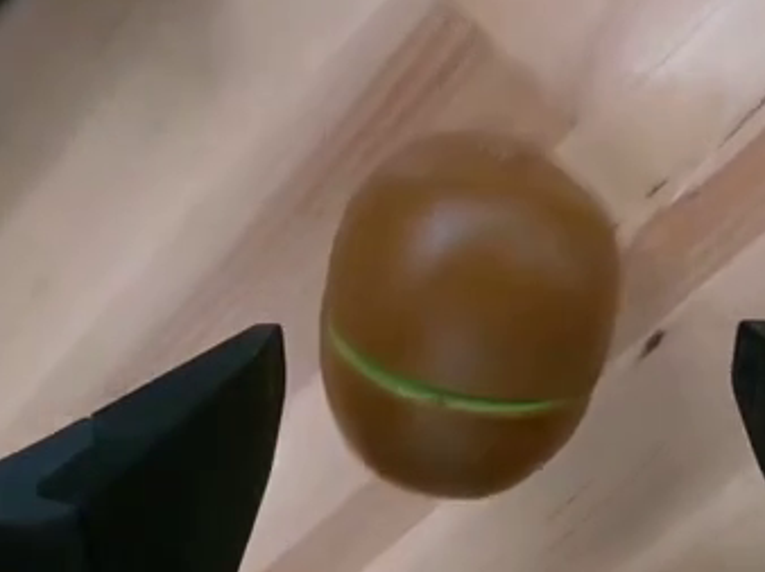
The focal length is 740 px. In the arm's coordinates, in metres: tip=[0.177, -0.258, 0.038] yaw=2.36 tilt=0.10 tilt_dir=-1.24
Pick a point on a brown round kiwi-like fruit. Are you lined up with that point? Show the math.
Brown round kiwi-like fruit: at (471, 290)
Where the gripper would land: (519, 340)
Gap right in the image: about -0.008 m
Gap up in the image: about 0.008 m
Image right, in the arm's axes = (cos(yaw), sin(yaw)) = (cos(2.36), sin(2.36)) = (-0.710, 0.704)
Image up, in the arm's axes = (-sin(yaw), cos(yaw)) = (-0.704, -0.710)
Move = gap right * image right + gap up * image up = -0.008 * (-0.710, 0.704) + 0.008 * (-0.704, -0.710) = (0.000, -0.011) m
Goal = tip + move = (0.177, -0.258) + (0.000, -0.011) = (0.177, -0.269) m
Length of the move = sqrt(0.000^2 + (-0.011)^2) = 0.011 m
Lined up (within 0.02 m)? 0.011 < 0.02, so yes
